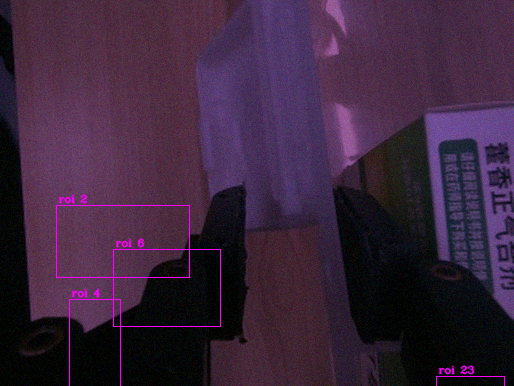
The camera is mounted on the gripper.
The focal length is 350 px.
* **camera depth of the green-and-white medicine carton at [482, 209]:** 3 in
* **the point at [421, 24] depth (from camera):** 7 in
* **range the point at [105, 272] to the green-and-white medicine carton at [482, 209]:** 7 in
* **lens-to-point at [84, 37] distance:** 7 in
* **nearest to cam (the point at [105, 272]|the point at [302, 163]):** the point at [302, 163]
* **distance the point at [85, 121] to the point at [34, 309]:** 4 in
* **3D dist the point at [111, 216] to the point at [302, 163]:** 5 in
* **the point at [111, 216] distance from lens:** 7 in
